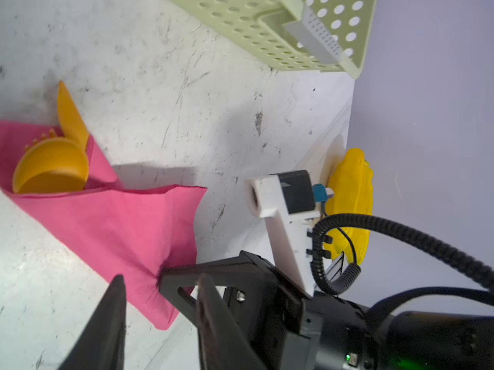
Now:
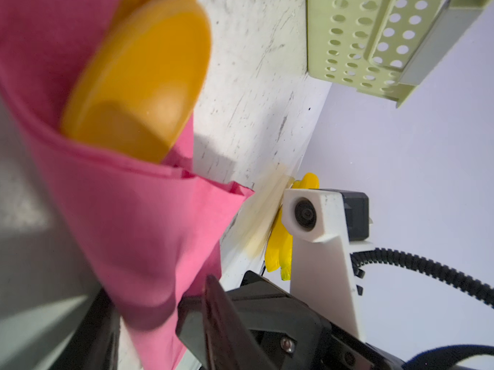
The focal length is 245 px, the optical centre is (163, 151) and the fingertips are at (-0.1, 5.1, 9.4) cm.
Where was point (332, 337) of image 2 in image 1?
[279, 287]
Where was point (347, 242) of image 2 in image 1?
[286, 213]
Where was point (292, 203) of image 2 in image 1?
[249, 189]
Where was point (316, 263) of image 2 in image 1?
[272, 233]
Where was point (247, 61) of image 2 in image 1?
[160, 104]
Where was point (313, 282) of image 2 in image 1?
[276, 247]
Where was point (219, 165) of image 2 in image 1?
[167, 174]
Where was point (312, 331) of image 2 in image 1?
[257, 284]
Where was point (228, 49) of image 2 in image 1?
[132, 108]
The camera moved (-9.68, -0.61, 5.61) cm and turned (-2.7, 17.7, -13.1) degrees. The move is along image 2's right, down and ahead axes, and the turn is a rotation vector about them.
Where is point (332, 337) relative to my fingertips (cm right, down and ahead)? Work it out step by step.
In image 1: (279, 287)
Lens distortion: small
Corrected for the turn = (279, 287) rotated by (2.7, -17.7, 13.1) degrees = (166, 276)
Disparity in x = 166 − 332 = -166 px
Pixels from centre = 166 − 163 = 3 px
Depth = (focal length × move right − pixels from centre × move ahead) / disparity = (245 × (-9.68) − 3 × 5.61) / (-166) = (-2371.6 − 16.83) / (-166) = -2388.43 / (-166) = 14.4 cm
Right of the camera ≈ 10.0 cm
Down from the camera ≈ 10.3 cm
From the fingertips = (right, down, depth) − fingertips = (10.0, 10.3, 14.4) − (-0.1, 5.1, 9.4) = (10.1, 5.2, 5.0) cm
Between the fingers? no
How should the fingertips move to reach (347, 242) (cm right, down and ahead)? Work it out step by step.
In image 1: (286, 213)
Lens distortion: small
Corrected for the turn = (286, 213) rotated by (2.7, -17.7, 13.1) degrees = (188, 212)
Disparity in x = 188 − 347 = -159 px
Pixels from centre = 188 − 163 = 25 px
Depth = (focal length × move right − pixels from centre × move ahead) / disparity = (245 × (-9.68) − 25 × 5.61) / (-159) = (-2371.6 − 140.25) / (-159) = -2511.85 / (-159) = 15.8 cm
Right of the camera ≈ 11.9 cm
Down from the camera ≈ 5.5 cm
From the fingertips = (right, down, depth) − fingertips = (11.9, 5.5, 15.8) − (-0.1, 5.1, 9.4) = (12.0, 0.4, 6.4) cm
Between the fingers? no
